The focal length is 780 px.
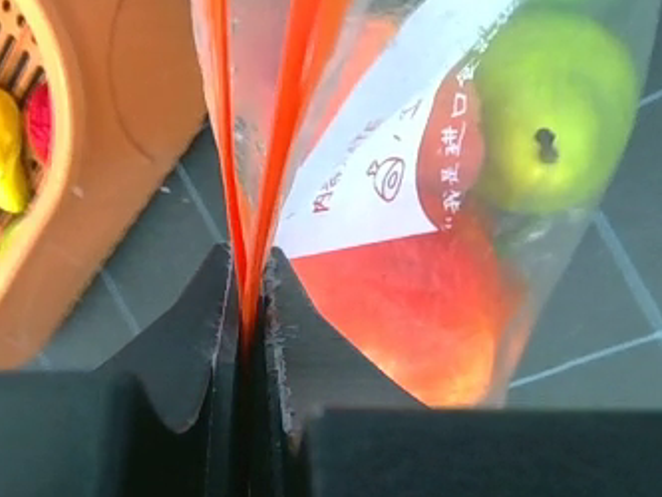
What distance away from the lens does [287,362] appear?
94 millimetres

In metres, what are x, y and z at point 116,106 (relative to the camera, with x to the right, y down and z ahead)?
(-0.098, -0.065, 0.346)

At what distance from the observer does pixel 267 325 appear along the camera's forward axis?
0.108 metres

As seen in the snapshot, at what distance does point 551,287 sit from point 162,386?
36.3cm

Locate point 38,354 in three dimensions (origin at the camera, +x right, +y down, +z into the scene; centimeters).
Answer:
(-22.9, 8.3, 60.0)

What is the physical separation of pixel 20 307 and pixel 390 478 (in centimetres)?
42.8

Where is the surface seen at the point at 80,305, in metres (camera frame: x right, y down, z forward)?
(-0.185, 0.042, 0.567)

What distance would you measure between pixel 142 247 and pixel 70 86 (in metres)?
0.235

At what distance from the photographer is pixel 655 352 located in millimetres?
413

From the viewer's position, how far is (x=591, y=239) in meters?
0.405

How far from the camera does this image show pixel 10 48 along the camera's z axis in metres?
0.497

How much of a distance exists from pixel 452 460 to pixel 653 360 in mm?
412

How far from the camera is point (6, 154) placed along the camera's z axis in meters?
0.487

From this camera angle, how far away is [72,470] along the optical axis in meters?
0.039

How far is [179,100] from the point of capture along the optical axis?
1.329 ft

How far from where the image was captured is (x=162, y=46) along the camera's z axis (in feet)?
1.254

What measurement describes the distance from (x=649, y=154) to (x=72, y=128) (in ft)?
0.878
